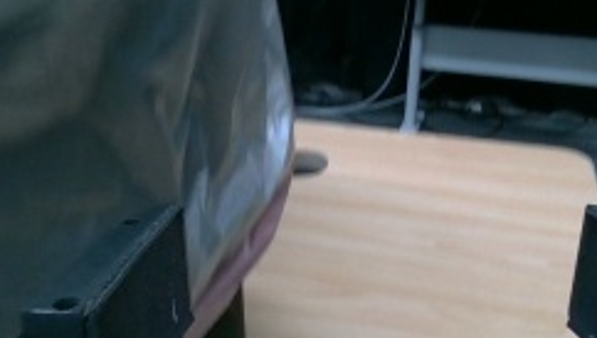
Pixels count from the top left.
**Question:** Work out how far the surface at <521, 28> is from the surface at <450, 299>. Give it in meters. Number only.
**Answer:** 1.76

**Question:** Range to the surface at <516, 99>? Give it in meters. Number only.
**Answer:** 2.08

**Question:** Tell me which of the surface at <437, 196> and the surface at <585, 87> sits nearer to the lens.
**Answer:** surface at <437, 196>

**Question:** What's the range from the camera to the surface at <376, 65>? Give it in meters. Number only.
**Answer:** 2.12

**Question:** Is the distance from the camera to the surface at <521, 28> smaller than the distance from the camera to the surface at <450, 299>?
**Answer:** No.

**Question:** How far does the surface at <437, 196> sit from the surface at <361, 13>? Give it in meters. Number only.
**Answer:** 1.78

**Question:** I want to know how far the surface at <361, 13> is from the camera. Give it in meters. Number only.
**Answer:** 2.08

